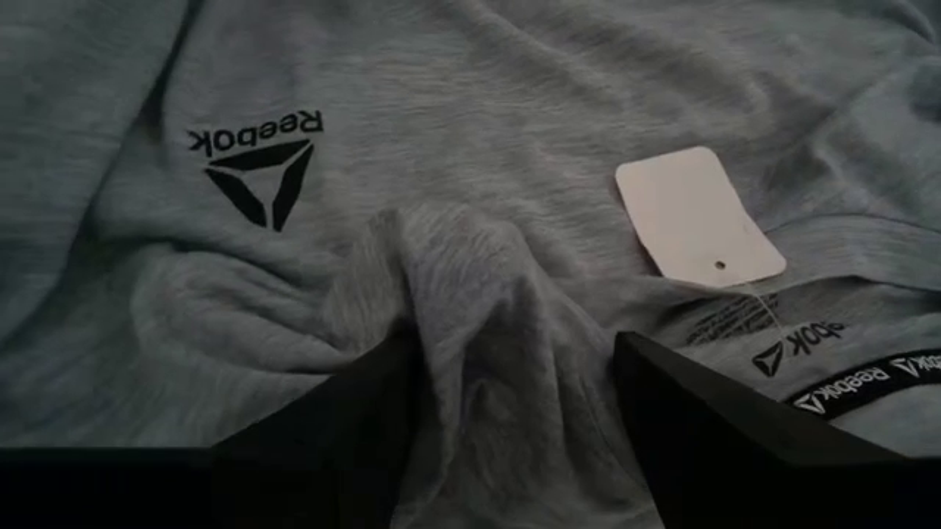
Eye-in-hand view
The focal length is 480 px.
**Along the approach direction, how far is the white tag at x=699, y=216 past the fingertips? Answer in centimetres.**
6.4 cm.

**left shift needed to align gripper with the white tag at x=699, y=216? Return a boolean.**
False

